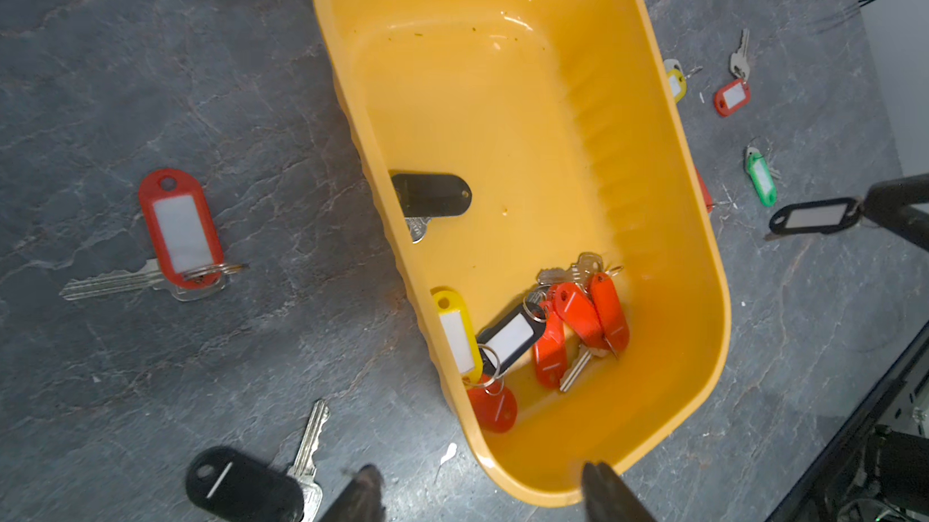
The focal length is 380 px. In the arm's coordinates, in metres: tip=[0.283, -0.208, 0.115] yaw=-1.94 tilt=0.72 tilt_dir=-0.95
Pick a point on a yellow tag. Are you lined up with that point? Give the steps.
Yellow tag: pixel (450, 306)
Going straight down, the gripper lands at: (390, 395)
Offset right in the picture ≈ 0.028 m
Offset up in the picture ≈ 0.042 m
Picture right, in the arm's axes = (cos(yaw), sin(yaw)) = (cos(-1.94), sin(-1.94)) = (-0.361, -0.933)
Picture up, in the arm's axes = (-sin(yaw), cos(yaw)) = (0.933, -0.361)
Move = offset right × picture right + offset up × picture up = 0.028 × (-0.361, -0.933) + 0.042 × (0.933, -0.361) = (0.029, -0.041) m
Goal = tip + move = (0.283, -0.208) + (0.029, -0.041) = (0.312, -0.249) m
Length of the move = √(0.029² + (-0.041)²) = 0.050 m
Lined up (within 0.02 m)? 0.050 ≥ 0.02, so no
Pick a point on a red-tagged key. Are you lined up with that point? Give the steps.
Red-tagged key: pixel (604, 294)
Going straight down, the gripper lands at: (390, 395)
Offset right in the picture ≈ 0.134 m
Offset up in the picture ≈ 0.050 m
Picture right, in the arm's axes = (cos(yaw), sin(yaw)) = (cos(-1.94), sin(-1.94)) = (-0.361, -0.933)
Picture up, in the arm's axes = (-sin(yaw), cos(yaw)) = (0.933, -0.361)
Move = offset right × picture right + offset up × picture up = 0.134 × (-0.361, -0.933) + 0.050 × (0.933, -0.361) = (-0.002, -0.143) m
Goal = tip + move = (0.283, -0.208) + (-0.002, -0.143) = (0.281, -0.351) m
Length of the move = √((-0.002)² + (-0.143)²) = 0.143 m
Lined up (within 0.02 m)? 0.143 ≥ 0.02, so no
